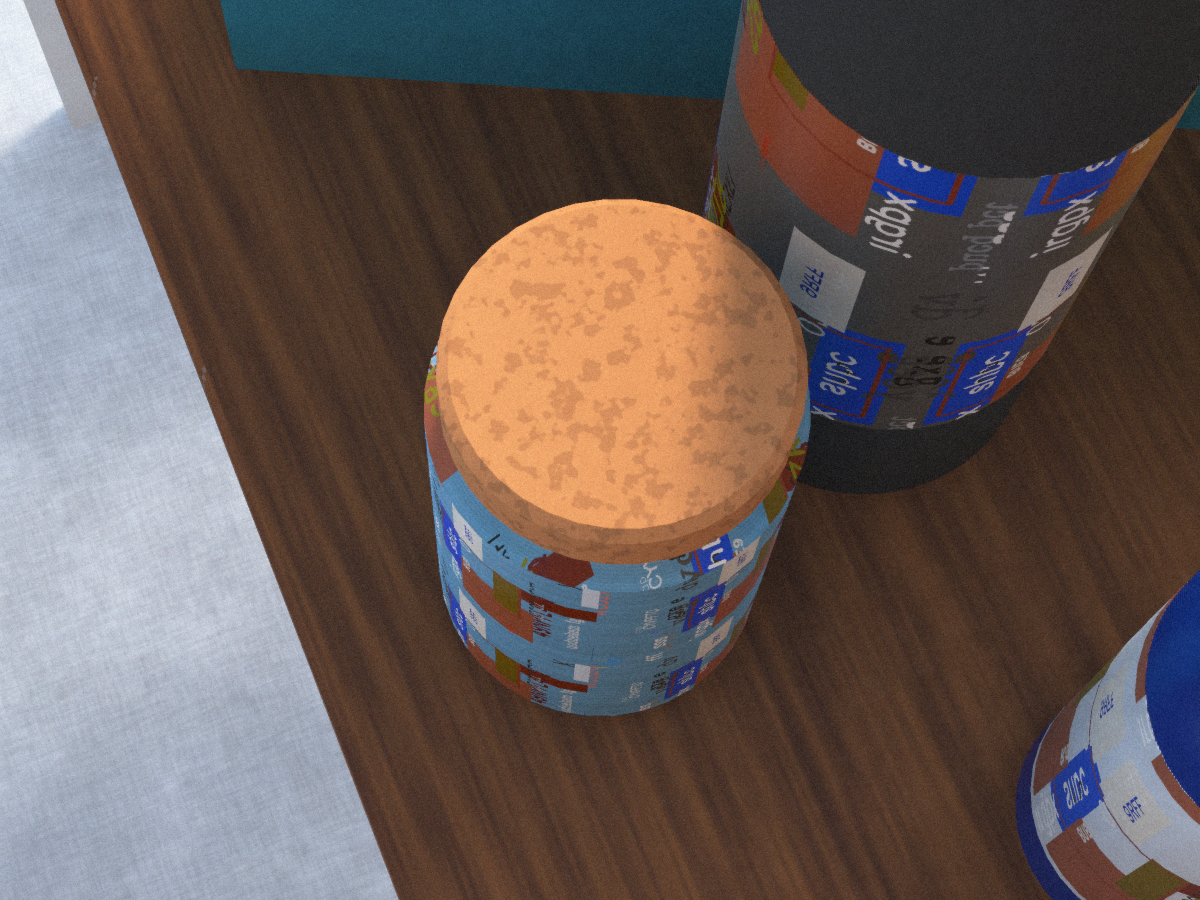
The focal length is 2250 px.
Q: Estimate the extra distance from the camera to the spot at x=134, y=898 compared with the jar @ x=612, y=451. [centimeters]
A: Around 98.4 centimetres.
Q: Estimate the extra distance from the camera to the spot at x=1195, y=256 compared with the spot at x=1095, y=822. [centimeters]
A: Around 10.0 centimetres.
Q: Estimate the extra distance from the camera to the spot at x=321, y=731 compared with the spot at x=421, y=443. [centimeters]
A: Around 90.0 centimetres.
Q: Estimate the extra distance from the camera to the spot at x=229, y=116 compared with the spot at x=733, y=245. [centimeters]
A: Around 13.4 centimetres.
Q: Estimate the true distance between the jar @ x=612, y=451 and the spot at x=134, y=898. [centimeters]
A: Around 105.8 centimetres.
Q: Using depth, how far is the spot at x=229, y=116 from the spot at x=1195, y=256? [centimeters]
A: Around 22.2 centimetres.
